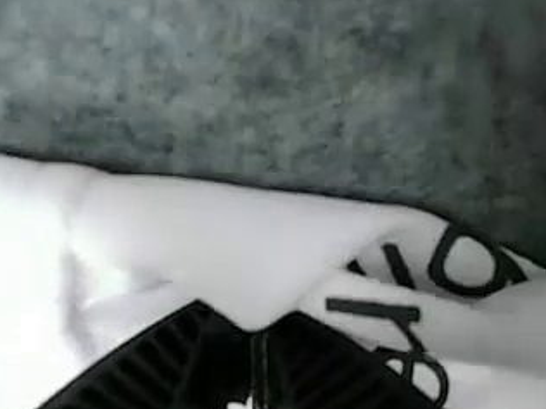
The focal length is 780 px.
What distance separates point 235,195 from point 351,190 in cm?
1.5

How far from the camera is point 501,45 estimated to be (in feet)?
0.307

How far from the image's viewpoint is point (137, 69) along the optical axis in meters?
0.095

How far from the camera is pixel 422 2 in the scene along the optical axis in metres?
0.091

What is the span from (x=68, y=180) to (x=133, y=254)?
1.3cm

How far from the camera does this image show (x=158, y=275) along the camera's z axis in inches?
4.24

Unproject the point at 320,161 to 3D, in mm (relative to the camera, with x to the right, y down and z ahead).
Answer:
(6, -6, 102)

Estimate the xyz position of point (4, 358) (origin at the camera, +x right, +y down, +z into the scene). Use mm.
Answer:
(-40, 23, 117)

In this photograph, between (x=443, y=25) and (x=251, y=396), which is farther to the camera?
(x=251, y=396)

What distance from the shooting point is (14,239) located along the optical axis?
0.105m

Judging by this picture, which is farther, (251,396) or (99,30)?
(251,396)

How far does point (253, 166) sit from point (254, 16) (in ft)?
0.066

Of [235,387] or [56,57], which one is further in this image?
[235,387]

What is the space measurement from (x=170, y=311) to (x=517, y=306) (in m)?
0.049

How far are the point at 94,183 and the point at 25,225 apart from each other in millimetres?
11

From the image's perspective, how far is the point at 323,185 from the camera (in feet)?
0.341

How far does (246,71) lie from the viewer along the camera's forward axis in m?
0.095

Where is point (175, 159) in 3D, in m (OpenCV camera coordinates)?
(-0.013, -0.006, 0.102)

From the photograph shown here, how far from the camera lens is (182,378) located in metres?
0.107

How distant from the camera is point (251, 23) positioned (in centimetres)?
9.2
